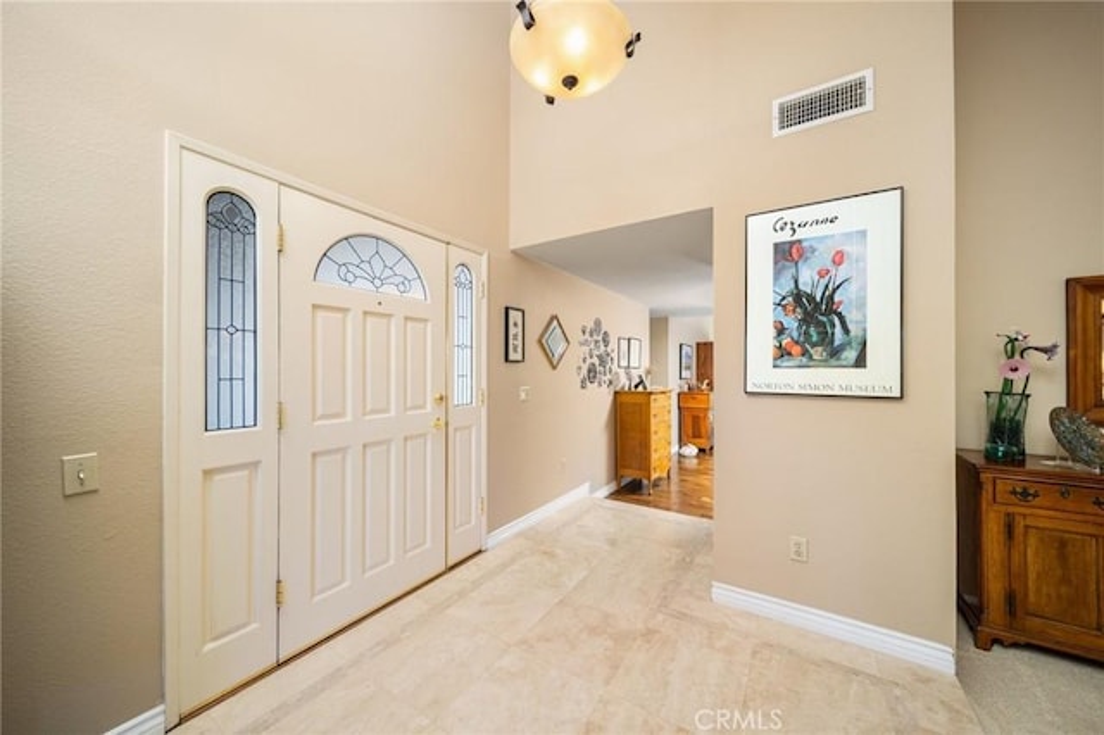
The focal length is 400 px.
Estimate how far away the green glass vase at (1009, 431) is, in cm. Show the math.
Edges: (1007, 392), (1002, 463)
Real span ≈ 33.6 cm
Apparent span = √((1007 - 1002)² + (463 - 392)²) = 71 px
Distance from the camera = focal length · real span / apparent span = 400 · 33.6 / 71 = 189.3 cm
